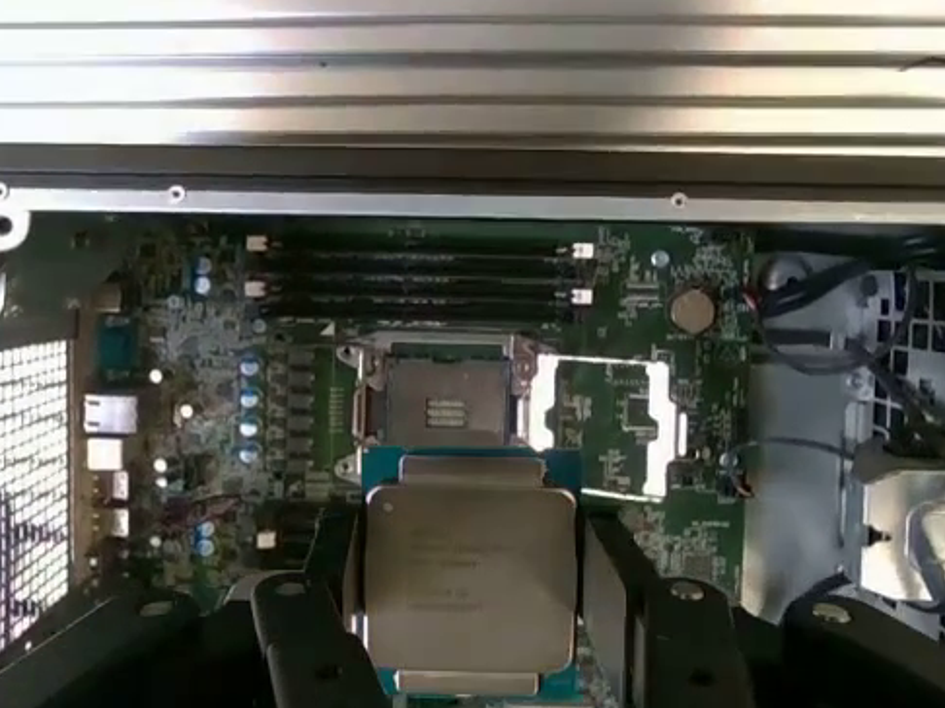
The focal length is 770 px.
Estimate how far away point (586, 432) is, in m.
0.365
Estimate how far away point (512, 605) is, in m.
0.156
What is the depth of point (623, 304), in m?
0.362
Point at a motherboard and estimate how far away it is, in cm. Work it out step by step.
Location: (284, 366)
Opposite edges: (84, 410), (745, 418)
Span in the image = sqrt((745 - 84)**2 + (418 - 410)**2) = 661 px
Physical span ~ 30.4 cm
Depth = focal length * physical span / span in the image = 770 * 30.4 / 661 = 35.4 cm
